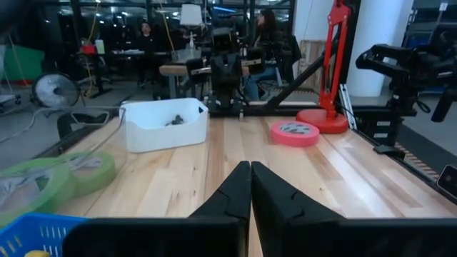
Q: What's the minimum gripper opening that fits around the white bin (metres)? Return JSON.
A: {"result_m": 0.18}
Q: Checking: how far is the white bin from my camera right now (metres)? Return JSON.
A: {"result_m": 0.51}
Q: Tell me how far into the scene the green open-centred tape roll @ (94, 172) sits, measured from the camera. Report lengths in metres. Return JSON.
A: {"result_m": 0.39}
